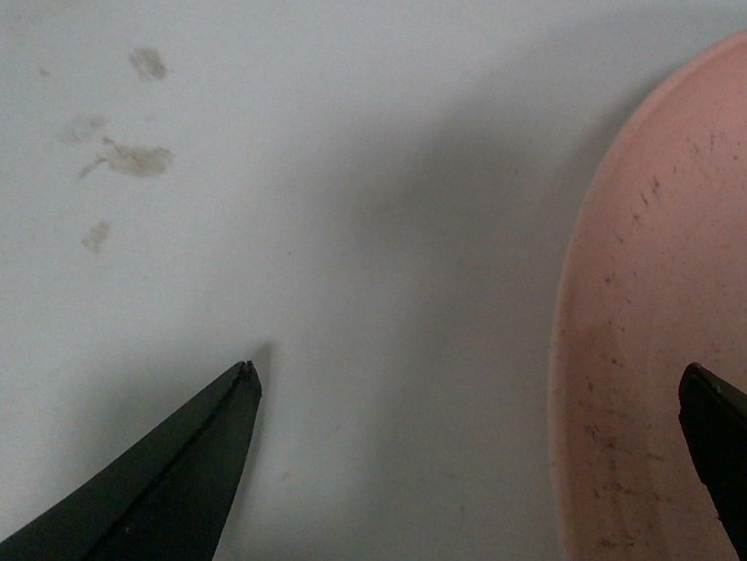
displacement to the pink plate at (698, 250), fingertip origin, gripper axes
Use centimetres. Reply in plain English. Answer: Approximately 6.4 cm right, 0.6 cm up and 3.6 cm forward.
